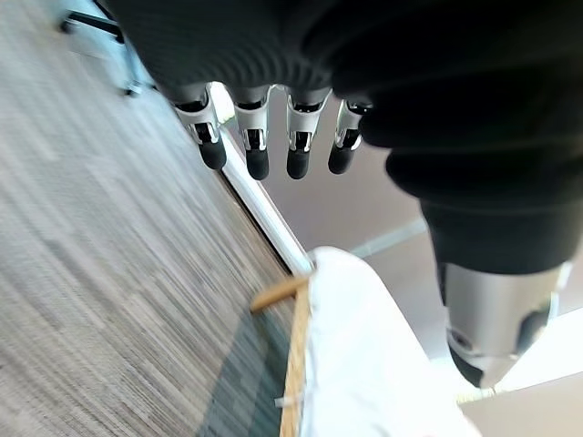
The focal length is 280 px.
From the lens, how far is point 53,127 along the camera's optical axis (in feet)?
2.835

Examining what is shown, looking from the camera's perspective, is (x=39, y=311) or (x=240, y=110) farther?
(x=39, y=311)

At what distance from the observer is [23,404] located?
20.83 inches

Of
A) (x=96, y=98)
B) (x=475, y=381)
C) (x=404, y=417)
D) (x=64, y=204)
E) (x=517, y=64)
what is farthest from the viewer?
(x=96, y=98)

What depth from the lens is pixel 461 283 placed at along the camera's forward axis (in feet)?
0.306

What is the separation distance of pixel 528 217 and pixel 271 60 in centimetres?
7.2

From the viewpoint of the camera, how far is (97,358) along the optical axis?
68.1 centimetres

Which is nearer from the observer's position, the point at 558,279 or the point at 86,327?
the point at 558,279

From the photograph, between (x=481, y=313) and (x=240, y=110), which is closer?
(x=481, y=313)

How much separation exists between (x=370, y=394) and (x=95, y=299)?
0.726 meters

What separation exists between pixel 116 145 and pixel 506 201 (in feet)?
4.191

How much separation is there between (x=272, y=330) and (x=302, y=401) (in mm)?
705

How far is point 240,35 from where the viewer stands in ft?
0.208

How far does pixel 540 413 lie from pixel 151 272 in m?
1.959

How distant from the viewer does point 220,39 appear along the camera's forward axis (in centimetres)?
6.6

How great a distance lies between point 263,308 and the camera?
133.1 cm

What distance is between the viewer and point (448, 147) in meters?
0.062

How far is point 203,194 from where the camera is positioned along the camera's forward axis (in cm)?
144.8

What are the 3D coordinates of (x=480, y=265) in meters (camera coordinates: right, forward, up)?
(0.053, 0.083, -0.009)

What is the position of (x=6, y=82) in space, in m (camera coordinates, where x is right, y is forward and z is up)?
(-0.829, 0.791, 0.437)

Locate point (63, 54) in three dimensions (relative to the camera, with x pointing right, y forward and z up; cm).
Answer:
(-86.5, 103.6, 67.0)

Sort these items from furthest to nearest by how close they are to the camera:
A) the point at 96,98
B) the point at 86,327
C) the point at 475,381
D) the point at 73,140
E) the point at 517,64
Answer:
the point at 96,98 > the point at 73,140 > the point at 86,327 > the point at 475,381 > the point at 517,64

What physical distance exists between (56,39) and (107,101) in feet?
0.840
